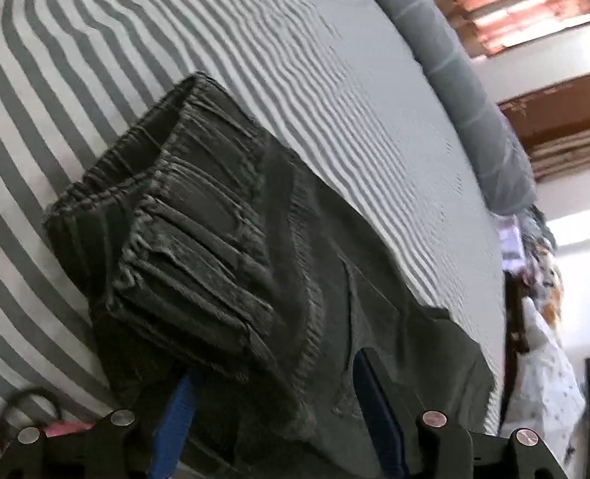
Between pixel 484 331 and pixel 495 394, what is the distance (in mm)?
222

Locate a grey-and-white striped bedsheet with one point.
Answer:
[4, 88]

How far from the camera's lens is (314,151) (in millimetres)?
281

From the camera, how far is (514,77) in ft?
8.700

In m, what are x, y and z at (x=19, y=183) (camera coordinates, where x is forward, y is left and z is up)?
(0.108, 0.120, 0.028)

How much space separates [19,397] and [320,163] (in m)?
0.269

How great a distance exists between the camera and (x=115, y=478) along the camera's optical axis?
0.046m

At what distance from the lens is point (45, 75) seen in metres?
0.119

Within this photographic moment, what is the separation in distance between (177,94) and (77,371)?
14.3cm

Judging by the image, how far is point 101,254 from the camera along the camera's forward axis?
0.119m

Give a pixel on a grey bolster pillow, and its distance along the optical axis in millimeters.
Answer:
(427, 39), 779 millimeters

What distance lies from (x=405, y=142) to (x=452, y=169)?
1.024 feet

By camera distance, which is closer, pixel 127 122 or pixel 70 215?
pixel 70 215

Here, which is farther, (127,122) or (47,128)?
(127,122)

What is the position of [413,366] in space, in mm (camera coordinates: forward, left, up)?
(306, -122, -127)

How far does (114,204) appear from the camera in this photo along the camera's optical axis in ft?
0.389

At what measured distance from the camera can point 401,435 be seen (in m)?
0.068

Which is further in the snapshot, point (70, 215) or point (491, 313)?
point (491, 313)

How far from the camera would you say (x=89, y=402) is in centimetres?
11.4

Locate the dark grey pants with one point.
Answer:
[221,246]
